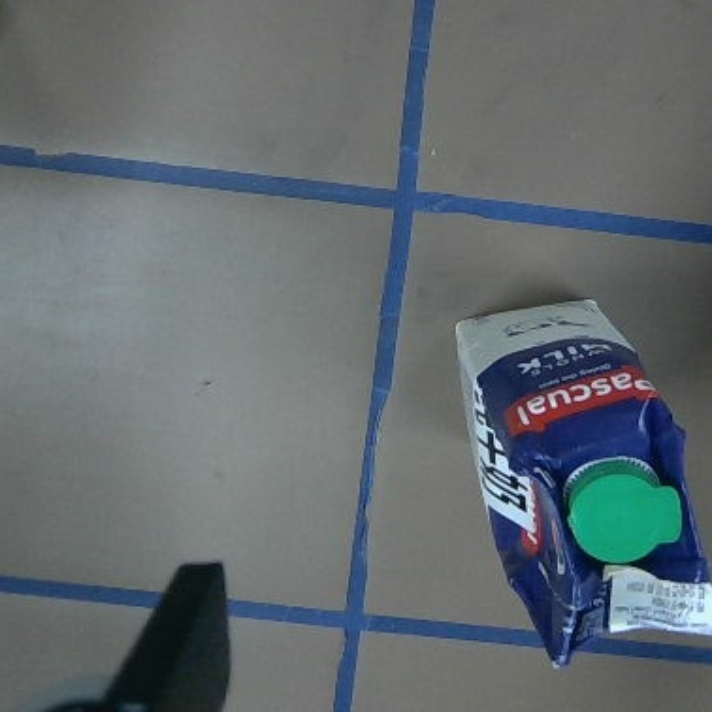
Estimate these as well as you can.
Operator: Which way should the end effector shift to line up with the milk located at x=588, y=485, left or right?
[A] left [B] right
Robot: B
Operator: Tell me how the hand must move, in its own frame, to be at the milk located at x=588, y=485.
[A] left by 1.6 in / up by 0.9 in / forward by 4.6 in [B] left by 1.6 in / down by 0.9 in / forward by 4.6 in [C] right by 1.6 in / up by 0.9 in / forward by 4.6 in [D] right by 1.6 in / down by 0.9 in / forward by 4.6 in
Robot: D
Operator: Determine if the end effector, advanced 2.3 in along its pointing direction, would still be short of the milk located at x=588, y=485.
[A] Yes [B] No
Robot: A
